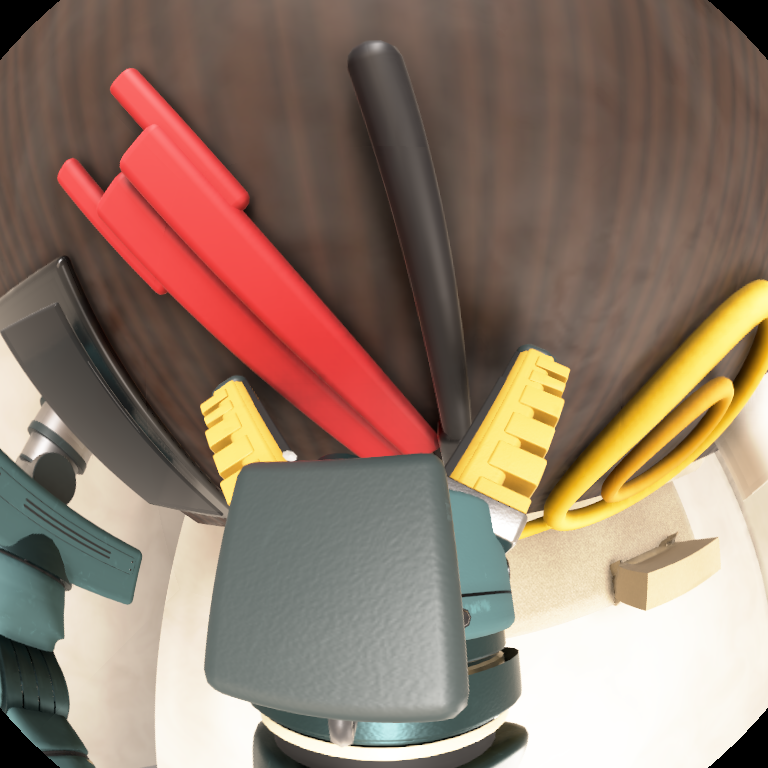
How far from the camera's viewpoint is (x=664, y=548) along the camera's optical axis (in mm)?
715

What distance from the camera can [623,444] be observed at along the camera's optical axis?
0.156m

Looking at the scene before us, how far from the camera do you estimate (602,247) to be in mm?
91

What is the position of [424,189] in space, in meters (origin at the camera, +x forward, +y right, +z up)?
(0.068, 0.011, 0.051)

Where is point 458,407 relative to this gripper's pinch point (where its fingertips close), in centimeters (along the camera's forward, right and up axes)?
(-0.2, 3.4, -1.0)

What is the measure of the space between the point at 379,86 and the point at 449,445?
0.147 m

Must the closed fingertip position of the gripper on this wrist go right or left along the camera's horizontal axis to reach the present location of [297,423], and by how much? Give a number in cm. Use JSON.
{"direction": "left", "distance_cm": 4.7}

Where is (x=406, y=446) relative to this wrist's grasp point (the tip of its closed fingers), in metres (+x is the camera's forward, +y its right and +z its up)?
(0.027, 0.014, -0.033)

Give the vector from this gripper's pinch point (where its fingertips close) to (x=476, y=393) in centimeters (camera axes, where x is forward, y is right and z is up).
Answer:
(1.9, 4.9, -0.5)

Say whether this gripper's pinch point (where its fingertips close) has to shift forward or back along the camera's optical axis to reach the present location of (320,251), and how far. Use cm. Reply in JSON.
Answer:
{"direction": "back", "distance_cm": 3.3}

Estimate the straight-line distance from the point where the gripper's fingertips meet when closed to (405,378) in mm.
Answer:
16

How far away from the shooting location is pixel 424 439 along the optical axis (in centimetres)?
15.7

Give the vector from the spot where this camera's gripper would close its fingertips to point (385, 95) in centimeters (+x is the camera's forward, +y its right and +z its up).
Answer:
(-8.1, 0.2, 7.0)

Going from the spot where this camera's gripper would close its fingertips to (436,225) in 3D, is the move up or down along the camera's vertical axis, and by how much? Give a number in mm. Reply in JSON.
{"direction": "up", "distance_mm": 45}

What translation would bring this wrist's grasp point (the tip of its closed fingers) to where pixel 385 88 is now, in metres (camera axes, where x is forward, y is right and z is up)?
(-0.082, 0.002, 0.071)

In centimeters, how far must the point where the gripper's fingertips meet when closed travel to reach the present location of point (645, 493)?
35.8

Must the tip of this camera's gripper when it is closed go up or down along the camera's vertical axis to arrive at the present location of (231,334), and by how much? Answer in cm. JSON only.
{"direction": "up", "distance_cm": 1.9}

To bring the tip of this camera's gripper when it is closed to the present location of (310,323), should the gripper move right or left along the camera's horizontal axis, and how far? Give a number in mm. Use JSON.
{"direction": "left", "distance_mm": 25}
